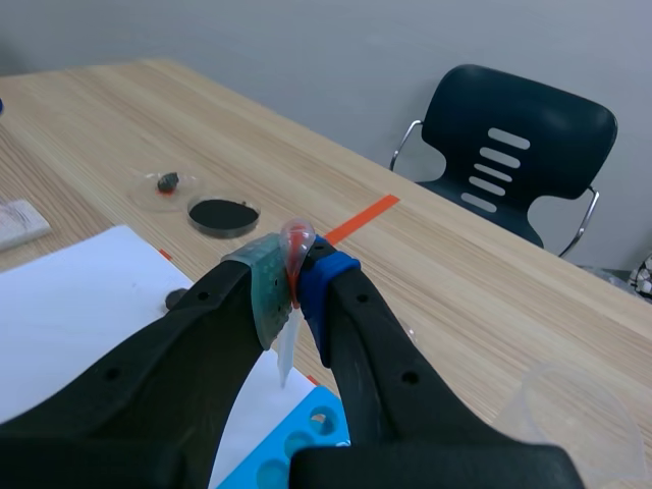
(1) What's the spatial distance between the spot at (56, 56) and the spot at (33, 131), in centimetres? Leave out the unit.
Solution: 77.9
(2) If I'm looking through this camera, how far away is the spot at (33, 316), in centimetres? Leave out the unit.
Solution: 34.8
(3) Give me the range from the camera to the spot at (573, 254). (Unit: centimetres) Leave out the unit.
Solution: 157.3
(4) please estimate depth for the spot at (599, 288)
(Unit: centimetres) Leave out the unit.
Solution: 51.3
(5) What's the z-distance of the spot at (56, 56) from the camera, in centimetres? Leave out the unit.
Solution: 114.8
(6) Please verify whether the lens is less than 4 cm from the spot at (438, 400). (yes/no)
Solution: no
(7) So how far away from us is the spot at (33, 131) in this picture, in centimetres? Leave out the unit.
Solution: 57.6
